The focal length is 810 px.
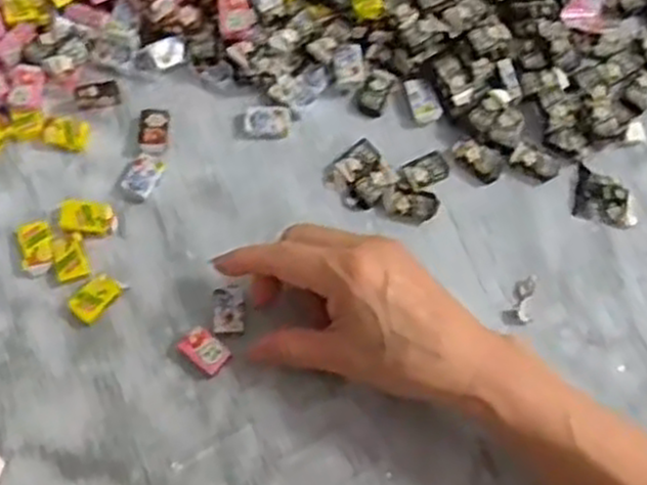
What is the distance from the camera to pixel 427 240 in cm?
47.3

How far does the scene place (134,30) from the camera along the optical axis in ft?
1.60

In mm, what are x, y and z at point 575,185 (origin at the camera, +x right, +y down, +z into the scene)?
(150, -34, 481)

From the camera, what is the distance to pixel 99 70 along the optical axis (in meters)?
0.50

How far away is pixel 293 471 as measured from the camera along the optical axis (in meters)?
0.42

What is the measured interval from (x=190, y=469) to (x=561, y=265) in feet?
0.78

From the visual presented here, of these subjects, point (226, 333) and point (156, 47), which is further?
point (156, 47)

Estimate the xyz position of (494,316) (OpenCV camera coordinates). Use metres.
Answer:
(0.098, 0.042, 0.461)

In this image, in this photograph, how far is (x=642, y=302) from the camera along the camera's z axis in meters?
0.46

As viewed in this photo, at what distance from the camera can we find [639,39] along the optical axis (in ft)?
1.67

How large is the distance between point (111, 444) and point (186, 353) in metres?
0.06

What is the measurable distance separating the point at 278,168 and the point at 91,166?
0.364 ft

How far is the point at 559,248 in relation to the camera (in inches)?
18.59

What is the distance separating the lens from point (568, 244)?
47.4 centimetres

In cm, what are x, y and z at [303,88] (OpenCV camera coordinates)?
(-1.2, -9.4, 49.5)

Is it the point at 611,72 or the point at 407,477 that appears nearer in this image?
the point at 407,477

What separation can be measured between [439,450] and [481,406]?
0.06 meters

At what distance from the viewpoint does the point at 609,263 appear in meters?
0.47

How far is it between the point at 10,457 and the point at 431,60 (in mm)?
329

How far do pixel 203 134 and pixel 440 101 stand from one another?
0.479 ft

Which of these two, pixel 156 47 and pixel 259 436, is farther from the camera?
pixel 156 47
